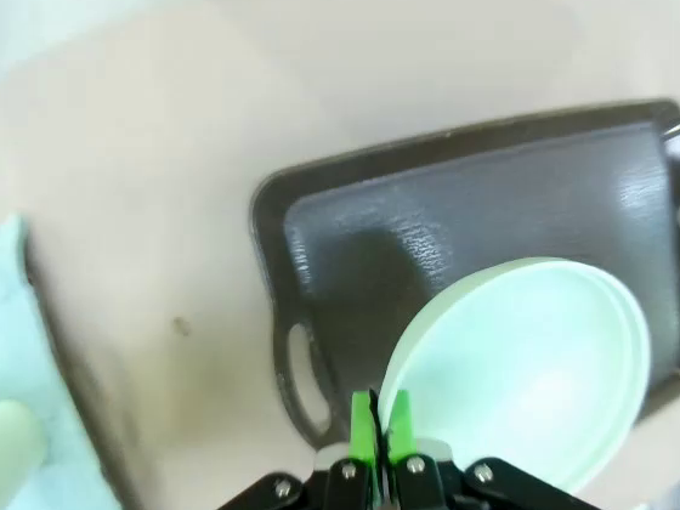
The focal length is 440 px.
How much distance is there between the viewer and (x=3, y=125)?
248mm

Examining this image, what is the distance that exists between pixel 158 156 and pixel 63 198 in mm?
76

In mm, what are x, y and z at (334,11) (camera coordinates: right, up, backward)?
(-5, 183, -297)

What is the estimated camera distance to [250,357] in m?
0.307

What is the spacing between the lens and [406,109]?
1.039 ft

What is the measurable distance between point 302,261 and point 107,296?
0.469 feet

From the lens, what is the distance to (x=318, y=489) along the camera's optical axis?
0.322ft

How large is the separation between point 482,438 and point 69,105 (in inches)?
12.84

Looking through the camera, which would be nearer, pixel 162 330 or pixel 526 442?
pixel 526 442

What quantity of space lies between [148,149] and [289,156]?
9.9 centimetres

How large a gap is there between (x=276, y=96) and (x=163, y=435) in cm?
26.3

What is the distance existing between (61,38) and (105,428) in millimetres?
295

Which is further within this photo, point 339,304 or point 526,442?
point 339,304

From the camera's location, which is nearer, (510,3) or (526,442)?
(526,442)

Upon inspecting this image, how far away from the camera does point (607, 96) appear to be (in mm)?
363

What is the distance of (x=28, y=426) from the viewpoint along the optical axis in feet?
0.860

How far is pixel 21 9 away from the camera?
0.239 metres

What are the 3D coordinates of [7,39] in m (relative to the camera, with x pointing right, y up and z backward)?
(-0.257, 0.167, -0.240)

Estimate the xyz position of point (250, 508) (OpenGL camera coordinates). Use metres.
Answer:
(-0.021, -0.059, -0.090)

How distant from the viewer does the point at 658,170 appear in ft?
1.276

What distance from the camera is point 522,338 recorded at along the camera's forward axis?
0.159 meters
